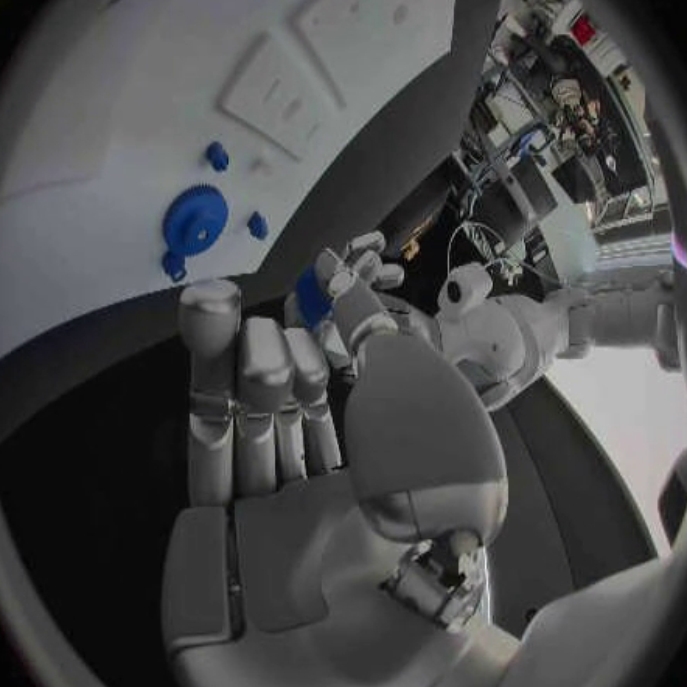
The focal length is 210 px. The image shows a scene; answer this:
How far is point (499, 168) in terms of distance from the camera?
0.801 metres

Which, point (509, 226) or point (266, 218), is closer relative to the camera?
point (266, 218)

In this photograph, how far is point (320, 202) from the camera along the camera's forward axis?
12.37 inches

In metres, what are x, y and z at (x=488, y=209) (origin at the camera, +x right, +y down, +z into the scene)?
(0.829, -0.621, 0.945)

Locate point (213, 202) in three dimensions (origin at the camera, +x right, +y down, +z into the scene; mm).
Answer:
(-107, -94, 140)

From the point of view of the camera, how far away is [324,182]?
272 mm

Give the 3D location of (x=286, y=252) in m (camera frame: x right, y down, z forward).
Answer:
(-0.105, -0.136, 0.370)

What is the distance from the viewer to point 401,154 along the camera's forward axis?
0.342 metres

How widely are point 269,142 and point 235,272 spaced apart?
0.169 meters

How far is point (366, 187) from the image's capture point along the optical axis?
1.218 feet

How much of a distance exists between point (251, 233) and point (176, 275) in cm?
9.3

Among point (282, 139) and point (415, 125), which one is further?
point (415, 125)

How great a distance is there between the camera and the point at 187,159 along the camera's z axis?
10.4 cm

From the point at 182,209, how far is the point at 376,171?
339mm

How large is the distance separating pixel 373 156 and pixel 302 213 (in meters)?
0.141

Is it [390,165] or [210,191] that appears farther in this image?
[390,165]

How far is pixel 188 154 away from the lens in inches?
4.00

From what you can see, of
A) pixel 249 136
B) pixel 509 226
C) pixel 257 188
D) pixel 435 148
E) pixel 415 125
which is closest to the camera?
pixel 249 136

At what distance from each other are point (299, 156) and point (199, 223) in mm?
113

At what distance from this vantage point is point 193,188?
12.5 centimetres

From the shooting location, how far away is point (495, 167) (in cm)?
81.2

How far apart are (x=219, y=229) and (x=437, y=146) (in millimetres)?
511

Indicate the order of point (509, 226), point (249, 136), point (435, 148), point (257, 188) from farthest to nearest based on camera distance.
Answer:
point (509, 226) → point (435, 148) → point (257, 188) → point (249, 136)
